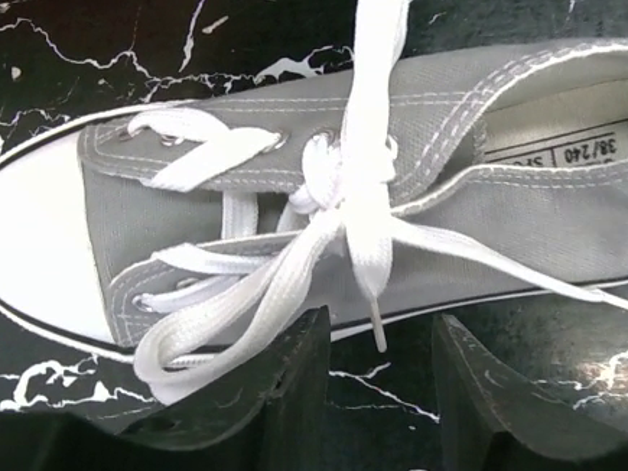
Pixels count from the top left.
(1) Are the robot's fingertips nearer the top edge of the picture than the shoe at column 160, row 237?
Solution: no
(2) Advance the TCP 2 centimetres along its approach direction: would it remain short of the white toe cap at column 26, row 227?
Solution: yes
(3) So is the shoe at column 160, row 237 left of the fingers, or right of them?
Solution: left
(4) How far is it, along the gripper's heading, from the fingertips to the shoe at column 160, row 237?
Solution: approx. 3.5 centimetres
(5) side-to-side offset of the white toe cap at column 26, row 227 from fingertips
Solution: 11.4 centimetres left
